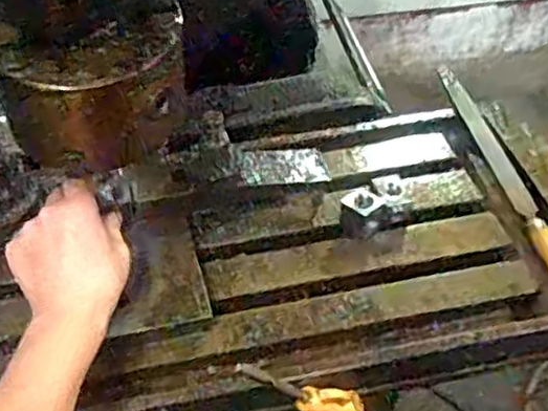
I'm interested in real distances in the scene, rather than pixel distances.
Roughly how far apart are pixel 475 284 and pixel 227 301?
0.190 meters

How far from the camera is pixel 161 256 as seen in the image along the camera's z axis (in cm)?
53.7

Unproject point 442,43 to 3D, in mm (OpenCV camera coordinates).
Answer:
(496, -482, 2119)

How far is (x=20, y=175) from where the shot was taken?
1.630 feet

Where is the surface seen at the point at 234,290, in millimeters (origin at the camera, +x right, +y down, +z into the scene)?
(-32, 67, 546)

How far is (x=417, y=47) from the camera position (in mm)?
2101

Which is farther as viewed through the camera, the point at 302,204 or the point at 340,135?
the point at 340,135

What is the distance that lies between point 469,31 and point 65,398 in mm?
1960

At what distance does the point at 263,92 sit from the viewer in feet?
2.148

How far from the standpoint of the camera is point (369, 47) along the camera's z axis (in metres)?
2.046

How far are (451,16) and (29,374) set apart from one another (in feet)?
6.292

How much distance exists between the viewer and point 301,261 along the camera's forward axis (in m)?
0.571

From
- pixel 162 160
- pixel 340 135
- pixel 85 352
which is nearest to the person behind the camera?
pixel 85 352

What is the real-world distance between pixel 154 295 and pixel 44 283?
0.318 ft

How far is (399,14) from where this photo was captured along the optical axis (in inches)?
79.63

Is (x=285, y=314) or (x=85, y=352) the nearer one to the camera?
(x=85, y=352)

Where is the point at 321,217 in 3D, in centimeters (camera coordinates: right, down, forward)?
(3.9, 1.0, 59.9)

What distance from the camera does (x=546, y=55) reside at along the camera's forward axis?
2257 mm

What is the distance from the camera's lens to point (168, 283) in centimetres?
52.5

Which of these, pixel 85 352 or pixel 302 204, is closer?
pixel 85 352

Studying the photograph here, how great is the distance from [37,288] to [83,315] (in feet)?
0.144

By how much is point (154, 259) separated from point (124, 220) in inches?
1.52

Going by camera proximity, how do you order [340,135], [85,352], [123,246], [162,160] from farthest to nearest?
[340,135] > [162,160] > [123,246] > [85,352]
